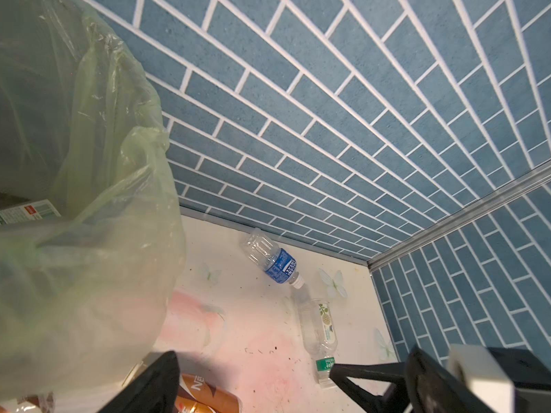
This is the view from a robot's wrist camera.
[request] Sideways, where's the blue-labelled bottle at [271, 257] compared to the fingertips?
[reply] 3.9 cm to the left.
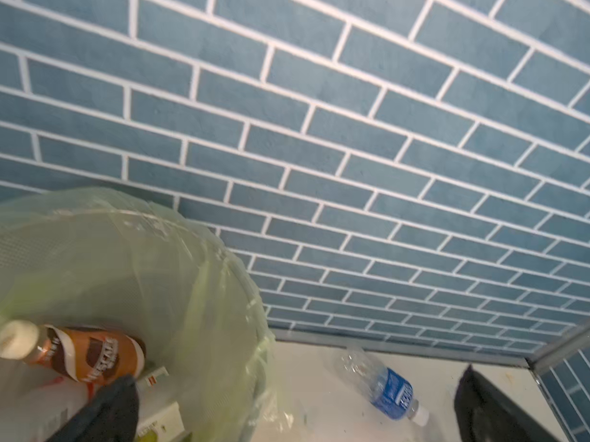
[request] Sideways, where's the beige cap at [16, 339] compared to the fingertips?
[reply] 26.4 cm to the left.
